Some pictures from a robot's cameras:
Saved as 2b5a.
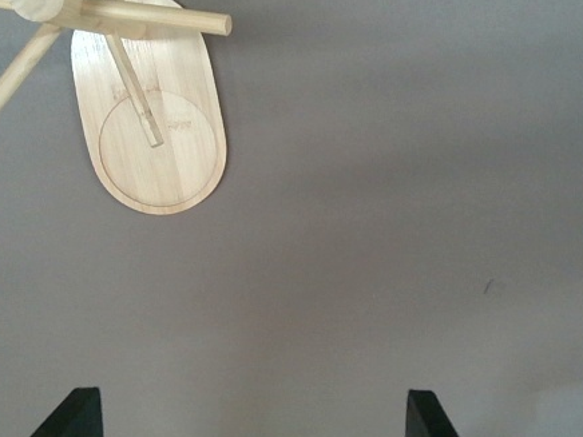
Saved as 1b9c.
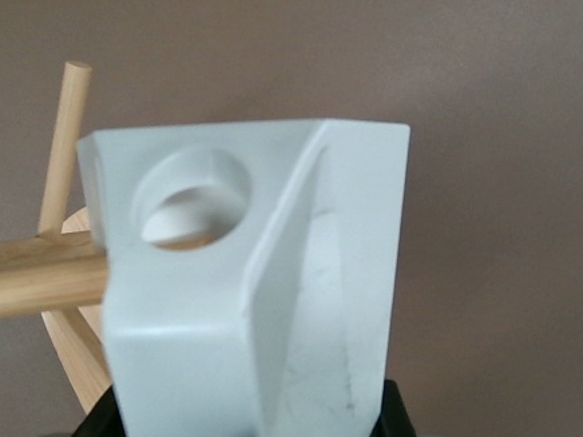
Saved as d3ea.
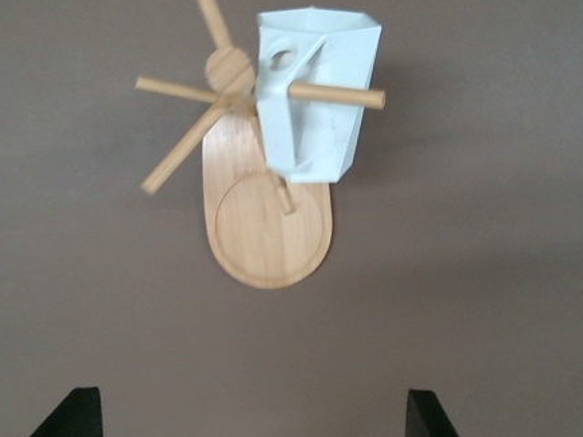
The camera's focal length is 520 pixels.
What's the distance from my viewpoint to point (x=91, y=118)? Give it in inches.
Point (x=91, y=118) sits about 22.1 inches away.
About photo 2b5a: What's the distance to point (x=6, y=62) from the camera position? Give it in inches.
Estimated at 19.3 inches.
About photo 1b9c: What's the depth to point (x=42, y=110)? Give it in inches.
Around 14.1 inches.
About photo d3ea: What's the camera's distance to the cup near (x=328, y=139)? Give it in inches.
About 12.6 inches from the camera.
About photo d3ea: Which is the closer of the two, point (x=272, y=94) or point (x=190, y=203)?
The nearer one is point (x=272, y=94).
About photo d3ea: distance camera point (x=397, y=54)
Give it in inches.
Roughly 21.8 inches from the viewpoint.
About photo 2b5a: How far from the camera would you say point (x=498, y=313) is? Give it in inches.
25.8 inches, roughly.
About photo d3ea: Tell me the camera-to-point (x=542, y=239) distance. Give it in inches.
22.7 inches.
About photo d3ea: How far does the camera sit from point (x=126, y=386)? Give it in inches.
Roughly 23.5 inches from the viewpoint.
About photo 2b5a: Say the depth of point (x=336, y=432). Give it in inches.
Approximately 26.6 inches.
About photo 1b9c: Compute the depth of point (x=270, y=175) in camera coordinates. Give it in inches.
It's 4.2 inches away.
